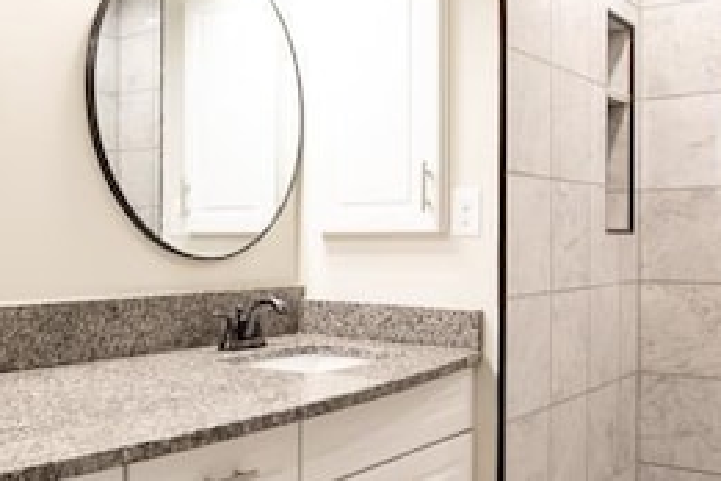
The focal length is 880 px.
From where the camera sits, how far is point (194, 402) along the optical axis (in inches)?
62.1

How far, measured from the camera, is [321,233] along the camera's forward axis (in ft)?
8.88

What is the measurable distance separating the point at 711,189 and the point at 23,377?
2.41 metres

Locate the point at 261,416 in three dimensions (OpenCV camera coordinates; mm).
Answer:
(-170, 298, 1478)

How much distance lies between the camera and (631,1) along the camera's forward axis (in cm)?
334

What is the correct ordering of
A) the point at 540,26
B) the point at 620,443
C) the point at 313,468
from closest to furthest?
the point at 313,468 → the point at 540,26 → the point at 620,443

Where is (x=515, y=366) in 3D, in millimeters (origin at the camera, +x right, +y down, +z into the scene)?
(390, 338, 2459)

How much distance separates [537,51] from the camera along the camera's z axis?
8.63 ft

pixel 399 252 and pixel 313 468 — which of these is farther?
pixel 399 252

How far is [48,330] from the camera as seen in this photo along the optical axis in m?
1.88

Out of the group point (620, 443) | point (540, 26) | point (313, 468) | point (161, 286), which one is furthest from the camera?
point (620, 443)

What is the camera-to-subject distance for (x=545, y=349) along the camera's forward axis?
8.65 feet

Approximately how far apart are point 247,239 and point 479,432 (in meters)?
0.82

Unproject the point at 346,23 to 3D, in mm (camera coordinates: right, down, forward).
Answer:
(-58, -626, 2669)

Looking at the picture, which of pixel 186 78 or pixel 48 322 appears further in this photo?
pixel 186 78

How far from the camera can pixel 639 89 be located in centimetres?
338

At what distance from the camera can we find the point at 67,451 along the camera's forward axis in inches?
45.0

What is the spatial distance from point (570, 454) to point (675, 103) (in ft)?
4.21

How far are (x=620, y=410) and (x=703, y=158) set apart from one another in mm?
880

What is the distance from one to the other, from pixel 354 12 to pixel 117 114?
2.77 ft

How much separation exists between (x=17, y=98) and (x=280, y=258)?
1030mm

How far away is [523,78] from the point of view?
2.55 m
